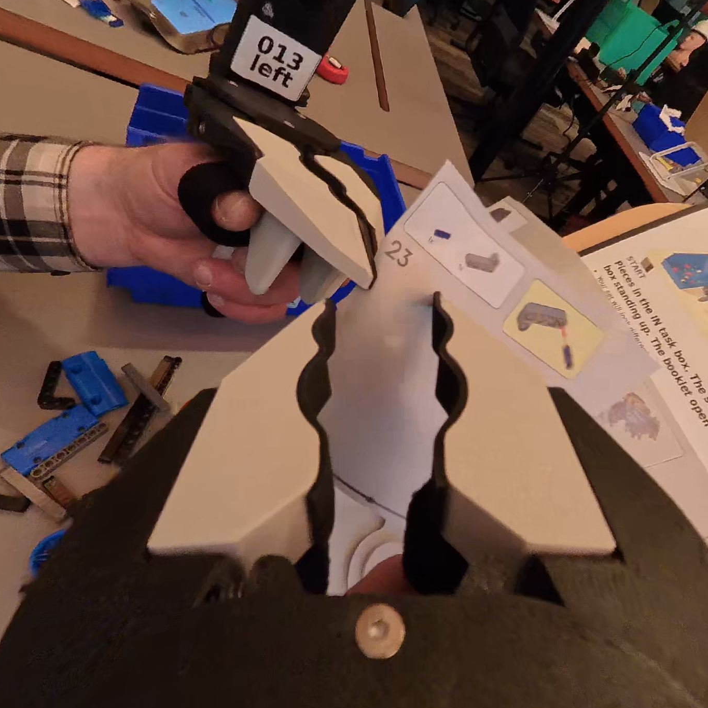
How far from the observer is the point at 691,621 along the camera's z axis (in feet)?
0.170

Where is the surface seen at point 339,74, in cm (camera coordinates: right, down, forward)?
(-2.2, -47.7, 70.4)

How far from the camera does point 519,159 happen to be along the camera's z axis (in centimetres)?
269.9

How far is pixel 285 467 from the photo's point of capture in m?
0.076

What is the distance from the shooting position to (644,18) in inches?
85.76

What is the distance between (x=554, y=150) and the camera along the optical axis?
2996 mm

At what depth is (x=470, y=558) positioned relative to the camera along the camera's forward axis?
0.075 meters

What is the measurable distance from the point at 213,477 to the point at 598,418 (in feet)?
0.673

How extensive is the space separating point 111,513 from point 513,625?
0.201 feet

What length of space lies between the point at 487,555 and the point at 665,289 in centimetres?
23.2

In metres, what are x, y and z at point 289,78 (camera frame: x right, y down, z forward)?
(-0.034, -0.151, 0.227)

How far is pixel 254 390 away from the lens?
9.4 cm

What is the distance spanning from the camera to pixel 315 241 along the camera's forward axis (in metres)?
0.149

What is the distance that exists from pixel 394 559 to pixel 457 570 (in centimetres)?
10.9

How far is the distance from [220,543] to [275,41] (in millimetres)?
236

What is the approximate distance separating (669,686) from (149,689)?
2.20 inches

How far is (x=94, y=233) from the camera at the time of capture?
0.255 metres

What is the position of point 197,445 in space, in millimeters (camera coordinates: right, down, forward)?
(-29, 17, 81)
